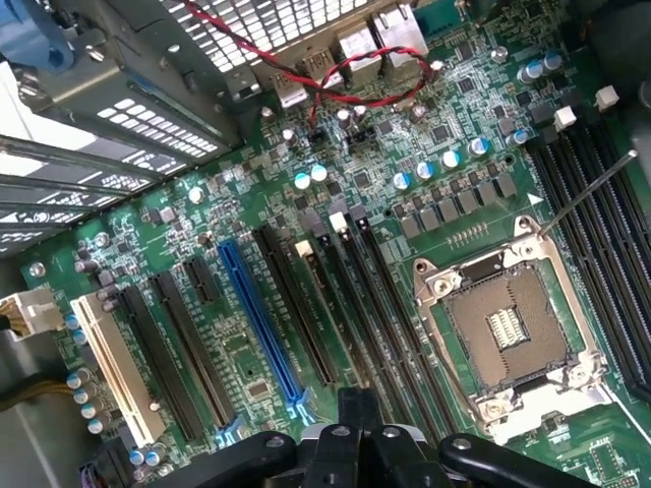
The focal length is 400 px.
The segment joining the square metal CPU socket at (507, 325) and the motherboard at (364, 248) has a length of 3.4in.
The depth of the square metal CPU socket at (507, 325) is 8.2in.
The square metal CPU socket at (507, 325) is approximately 1.9in in width.
